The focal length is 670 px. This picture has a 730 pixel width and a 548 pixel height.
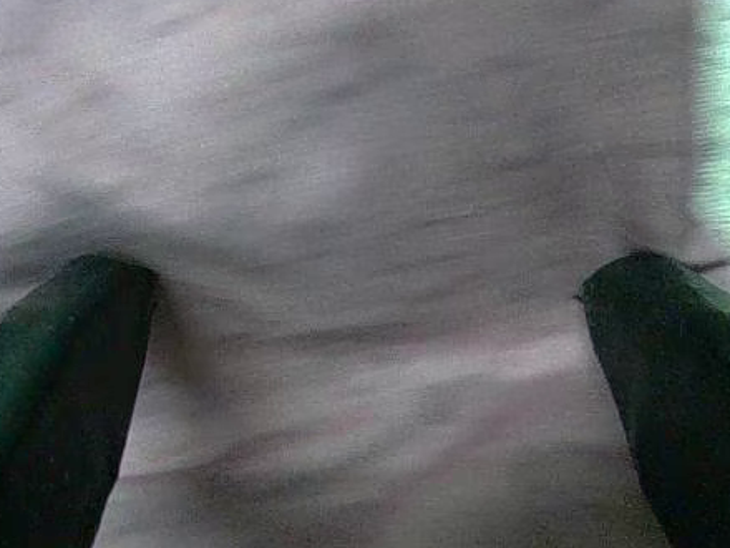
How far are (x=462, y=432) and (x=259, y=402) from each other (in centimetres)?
3.0

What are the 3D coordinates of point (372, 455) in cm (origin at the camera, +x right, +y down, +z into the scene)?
(0.1, 2.7, 10.1)

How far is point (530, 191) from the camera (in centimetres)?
9.2

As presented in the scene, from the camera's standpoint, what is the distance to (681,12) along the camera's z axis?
89 mm

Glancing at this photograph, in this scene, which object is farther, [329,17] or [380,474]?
[380,474]

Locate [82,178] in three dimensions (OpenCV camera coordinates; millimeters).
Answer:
(-37, -13, 86)

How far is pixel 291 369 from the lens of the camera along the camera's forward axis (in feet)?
0.334

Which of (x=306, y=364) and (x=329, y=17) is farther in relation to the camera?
(x=306, y=364)

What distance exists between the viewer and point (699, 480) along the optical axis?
0.077 m

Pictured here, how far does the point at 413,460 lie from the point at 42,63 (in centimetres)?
7.8

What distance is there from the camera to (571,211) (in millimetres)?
94

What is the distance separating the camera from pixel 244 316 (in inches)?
3.85

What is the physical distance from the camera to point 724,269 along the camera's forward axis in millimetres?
100

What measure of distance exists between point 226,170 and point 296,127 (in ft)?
0.034

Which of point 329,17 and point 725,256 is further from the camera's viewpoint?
point 725,256

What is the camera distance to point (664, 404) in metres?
0.083

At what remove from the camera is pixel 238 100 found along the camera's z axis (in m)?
0.082

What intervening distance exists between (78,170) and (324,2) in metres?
0.039

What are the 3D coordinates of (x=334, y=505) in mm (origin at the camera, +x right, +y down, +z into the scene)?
(-5, 34, 102)

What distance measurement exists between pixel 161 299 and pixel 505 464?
0.054 meters
